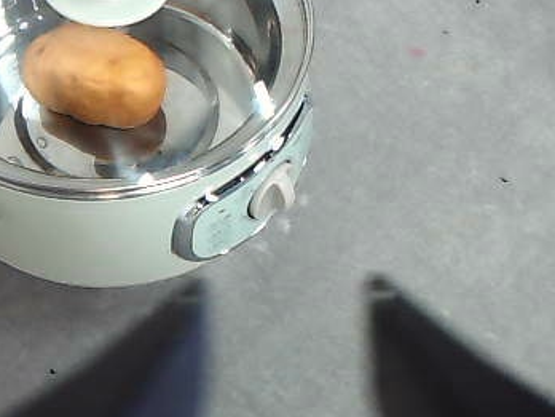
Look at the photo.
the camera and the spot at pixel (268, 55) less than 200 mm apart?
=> No.
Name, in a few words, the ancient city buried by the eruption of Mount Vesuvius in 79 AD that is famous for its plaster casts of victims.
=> Pompeii
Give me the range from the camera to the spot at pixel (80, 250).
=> Approximately 407 mm.
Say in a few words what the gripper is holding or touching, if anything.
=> Nothing; its jaws are empty
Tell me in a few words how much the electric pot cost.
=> Can't tell from the photo
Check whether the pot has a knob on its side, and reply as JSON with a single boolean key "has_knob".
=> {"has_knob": true}
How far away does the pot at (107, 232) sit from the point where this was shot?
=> Approximately 388 mm.
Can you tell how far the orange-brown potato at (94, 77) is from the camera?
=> Approximately 426 mm.
